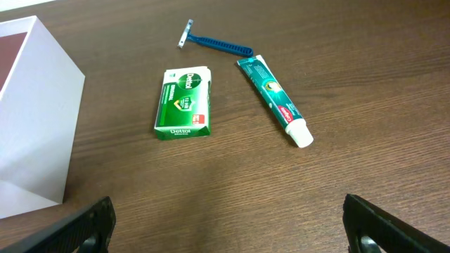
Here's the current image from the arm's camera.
Input: Would moving the gripper leftward in the image take it from the toothpaste tube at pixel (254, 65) toward the green packet at pixel (183, 106)?
Output: yes
Input: To move the toothpaste tube onto the spot of the green packet at pixel (183, 106) by the shortest path, which way does it go in the image, right or left?
Output: left
